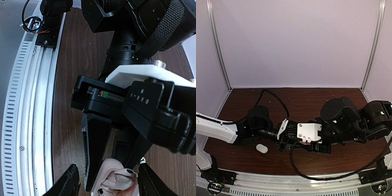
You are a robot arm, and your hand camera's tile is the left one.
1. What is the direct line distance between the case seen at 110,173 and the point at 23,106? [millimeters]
298
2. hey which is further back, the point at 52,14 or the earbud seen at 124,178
point at 52,14
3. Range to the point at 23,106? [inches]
12.6
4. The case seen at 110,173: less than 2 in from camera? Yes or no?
No
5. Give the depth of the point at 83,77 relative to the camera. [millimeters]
113
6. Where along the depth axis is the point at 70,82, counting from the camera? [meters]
0.387
